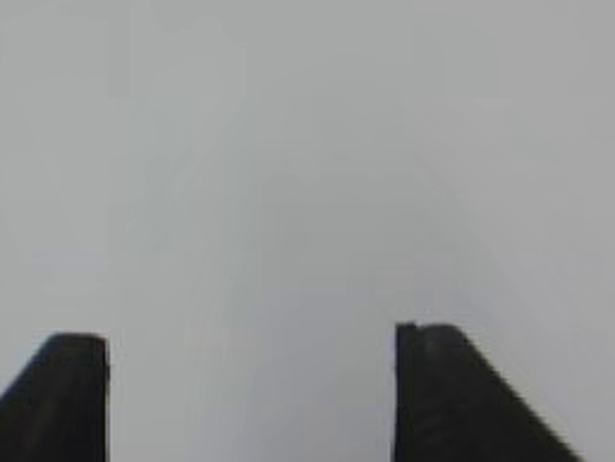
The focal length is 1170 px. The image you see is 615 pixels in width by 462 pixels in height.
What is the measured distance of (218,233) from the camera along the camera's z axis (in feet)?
1.32

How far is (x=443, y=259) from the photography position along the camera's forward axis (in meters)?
0.40

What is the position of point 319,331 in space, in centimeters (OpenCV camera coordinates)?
(0.4, 3.3, 38.4)

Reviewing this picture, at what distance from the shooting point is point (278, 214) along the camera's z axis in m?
0.41

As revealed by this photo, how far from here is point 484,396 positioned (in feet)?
0.34

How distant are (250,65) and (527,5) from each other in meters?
0.12

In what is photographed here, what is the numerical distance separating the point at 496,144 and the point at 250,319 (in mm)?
115

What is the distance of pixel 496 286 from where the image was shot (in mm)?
396

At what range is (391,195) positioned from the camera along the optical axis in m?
0.41

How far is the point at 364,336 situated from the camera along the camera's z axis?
1.258 feet

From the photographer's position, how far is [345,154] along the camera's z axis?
1.390 feet

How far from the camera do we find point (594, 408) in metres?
0.37

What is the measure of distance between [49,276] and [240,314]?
0.216 feet

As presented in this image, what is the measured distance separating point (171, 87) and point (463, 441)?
35.6 cm

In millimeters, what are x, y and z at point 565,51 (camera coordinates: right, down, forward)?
(100, -69, 455)

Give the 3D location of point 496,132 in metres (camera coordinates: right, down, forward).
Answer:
(0.069, -0.036, 0.431)

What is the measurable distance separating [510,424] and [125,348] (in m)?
0.29

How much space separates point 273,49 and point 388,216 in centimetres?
8.8
